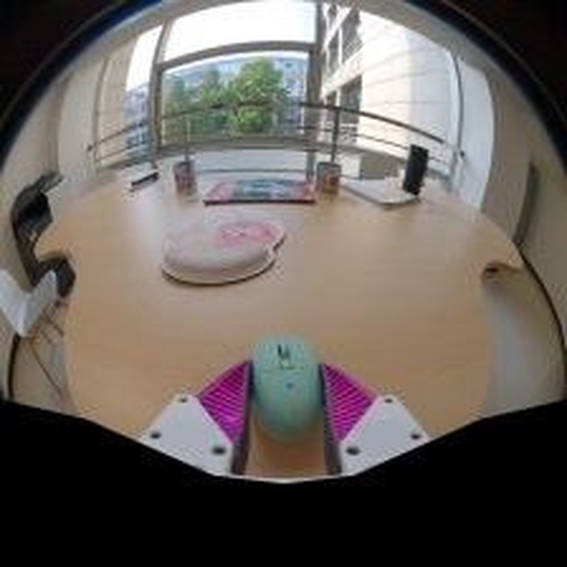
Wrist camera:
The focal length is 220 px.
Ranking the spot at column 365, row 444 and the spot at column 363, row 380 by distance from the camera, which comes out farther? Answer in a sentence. The spot at column 363, row 380 is more distant.
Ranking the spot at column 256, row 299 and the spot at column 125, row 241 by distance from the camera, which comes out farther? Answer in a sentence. The spot at column 125, row 241 is more distant.
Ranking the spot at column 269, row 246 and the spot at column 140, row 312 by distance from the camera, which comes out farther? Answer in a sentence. The spot at column 269, row 246 is more distant.
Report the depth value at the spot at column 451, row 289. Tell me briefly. Around 30.6 cm.
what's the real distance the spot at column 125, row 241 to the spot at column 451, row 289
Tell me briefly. Best guess: 64.4 cm.
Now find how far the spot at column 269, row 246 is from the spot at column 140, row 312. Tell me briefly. Roughly 21.9 cm in a straight line.
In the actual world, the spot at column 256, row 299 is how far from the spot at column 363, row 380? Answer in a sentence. I'd say 15.7 cm.
